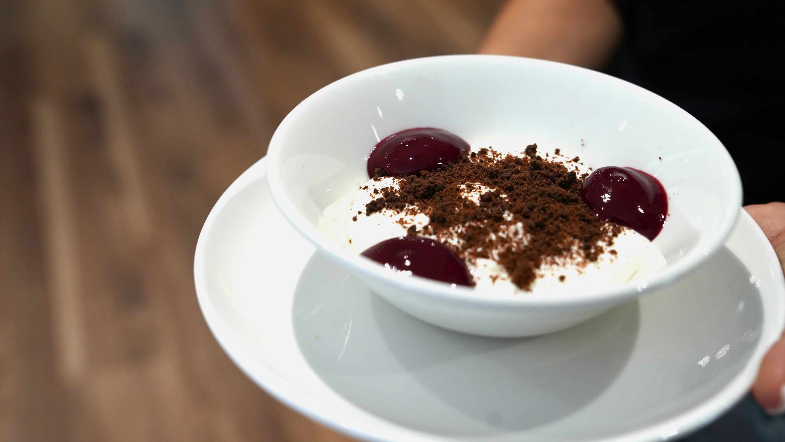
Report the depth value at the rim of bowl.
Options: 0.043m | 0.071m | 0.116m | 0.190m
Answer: 0.190m
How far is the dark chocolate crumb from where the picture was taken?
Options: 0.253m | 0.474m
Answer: 0.253m
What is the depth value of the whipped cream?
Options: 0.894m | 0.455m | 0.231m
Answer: 0.231m
